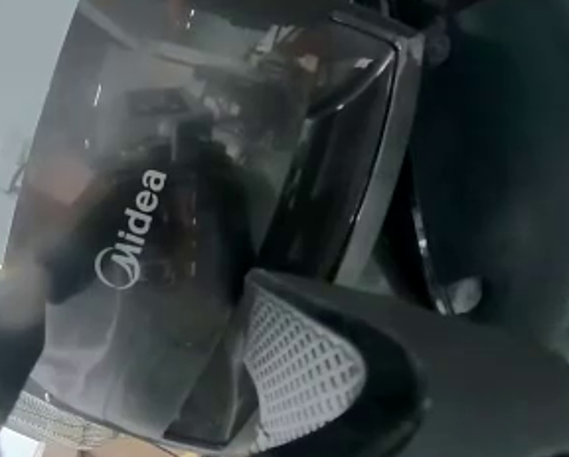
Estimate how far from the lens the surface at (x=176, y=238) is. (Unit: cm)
approx. 9.9 cm

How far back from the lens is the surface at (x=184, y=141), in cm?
approx. 9.2 cm

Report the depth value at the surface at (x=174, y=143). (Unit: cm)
approx. 9.1 cm

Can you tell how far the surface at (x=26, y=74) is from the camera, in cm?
approx. 58.3 cm

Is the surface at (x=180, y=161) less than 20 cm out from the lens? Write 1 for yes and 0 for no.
1

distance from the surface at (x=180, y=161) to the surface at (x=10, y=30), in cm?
approx. 106.2 cm

